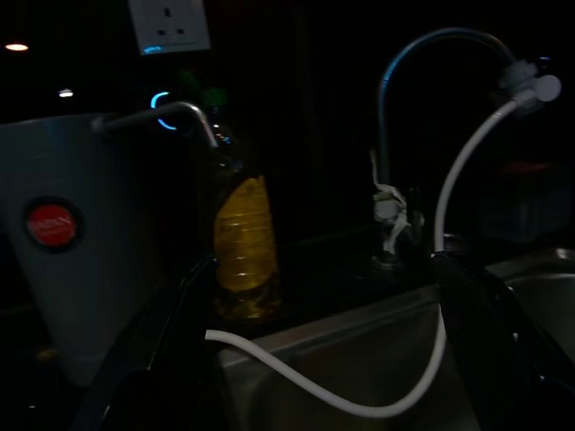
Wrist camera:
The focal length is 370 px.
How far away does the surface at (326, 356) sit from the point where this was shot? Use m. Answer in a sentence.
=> The surface at (326, 356) has a depth from the camera of 0.411m.
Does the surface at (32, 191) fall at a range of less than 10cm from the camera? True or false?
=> false
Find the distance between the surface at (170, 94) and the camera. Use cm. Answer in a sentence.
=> The surface at (170, 94) lies at roughly 42.2cm from the camera.
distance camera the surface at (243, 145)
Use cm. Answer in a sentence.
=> Along the camera's viewing axis, the surface at (243, 145) is 39.1cm out.
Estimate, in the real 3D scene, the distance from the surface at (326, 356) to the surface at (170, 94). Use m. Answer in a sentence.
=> Between the surface at (326, 356) and the surface at (170, 94), the distance is 0.351m.
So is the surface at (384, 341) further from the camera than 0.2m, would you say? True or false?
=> true
